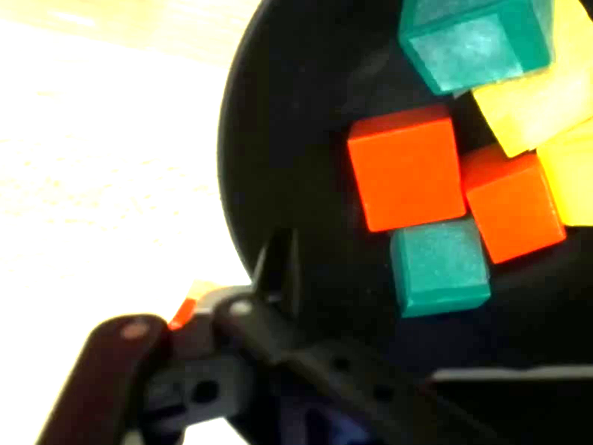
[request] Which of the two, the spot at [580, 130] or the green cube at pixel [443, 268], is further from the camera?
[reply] The green cube at pixel [443, 268].
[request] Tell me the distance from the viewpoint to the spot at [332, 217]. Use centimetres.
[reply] 21.3 cm.
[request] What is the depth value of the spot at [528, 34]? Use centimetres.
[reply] 14.0 cm.
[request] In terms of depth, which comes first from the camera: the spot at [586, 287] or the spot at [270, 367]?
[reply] The spot at [270, 367].
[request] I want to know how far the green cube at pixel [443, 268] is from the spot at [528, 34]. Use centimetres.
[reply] 9.1 cm.
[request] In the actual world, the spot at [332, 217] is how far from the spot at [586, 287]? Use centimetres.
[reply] 10.3 cm.
